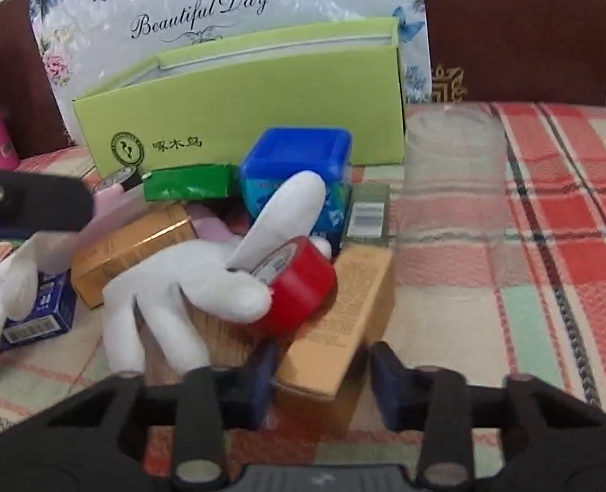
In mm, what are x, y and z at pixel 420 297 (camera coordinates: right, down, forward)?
(58, 25, 201)

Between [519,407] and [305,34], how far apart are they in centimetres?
41.1

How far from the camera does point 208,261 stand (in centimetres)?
20.1

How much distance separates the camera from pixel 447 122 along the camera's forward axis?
172 millimetres

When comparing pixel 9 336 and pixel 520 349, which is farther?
pixel 9 336

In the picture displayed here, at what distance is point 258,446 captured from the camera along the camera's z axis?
15.0 cm

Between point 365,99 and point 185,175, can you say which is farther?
point 365,99

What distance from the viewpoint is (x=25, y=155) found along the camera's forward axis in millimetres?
573

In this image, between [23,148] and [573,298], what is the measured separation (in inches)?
28.69

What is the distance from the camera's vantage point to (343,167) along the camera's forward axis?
213 mm

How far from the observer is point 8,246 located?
323 millimetres

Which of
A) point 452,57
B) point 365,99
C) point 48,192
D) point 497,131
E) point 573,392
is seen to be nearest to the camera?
point 48,192

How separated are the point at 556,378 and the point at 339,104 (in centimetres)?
21.9

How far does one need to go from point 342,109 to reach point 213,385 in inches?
9.35

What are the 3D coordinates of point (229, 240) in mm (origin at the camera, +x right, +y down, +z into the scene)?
(-43, -3, 245)

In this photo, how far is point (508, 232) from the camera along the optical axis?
0.228 metres

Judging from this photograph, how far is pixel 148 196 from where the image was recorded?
0.255 meters

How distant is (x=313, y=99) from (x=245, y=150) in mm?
70

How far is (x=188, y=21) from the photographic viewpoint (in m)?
0.412

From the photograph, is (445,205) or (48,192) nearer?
(48,192)

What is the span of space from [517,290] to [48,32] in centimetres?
59.2

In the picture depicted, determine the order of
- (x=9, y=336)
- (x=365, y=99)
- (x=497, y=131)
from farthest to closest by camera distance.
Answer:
1. (x=365, y=99)
2. (x=9, y=336)
3. (x=497, y=131)

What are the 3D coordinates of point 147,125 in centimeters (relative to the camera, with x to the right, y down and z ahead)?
(-12.9, -9.9, 32.1)
